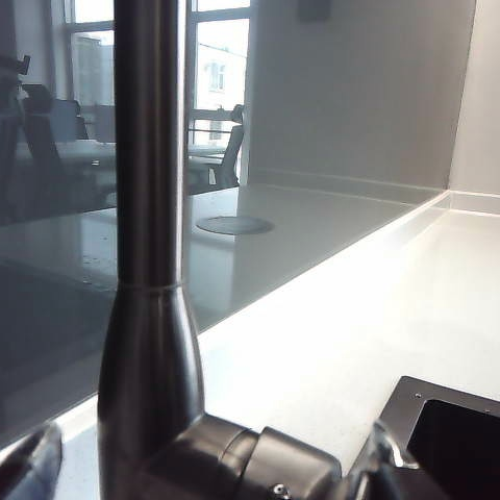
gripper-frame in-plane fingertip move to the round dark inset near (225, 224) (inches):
1 left, then 3 down
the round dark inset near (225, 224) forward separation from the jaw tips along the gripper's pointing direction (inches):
10
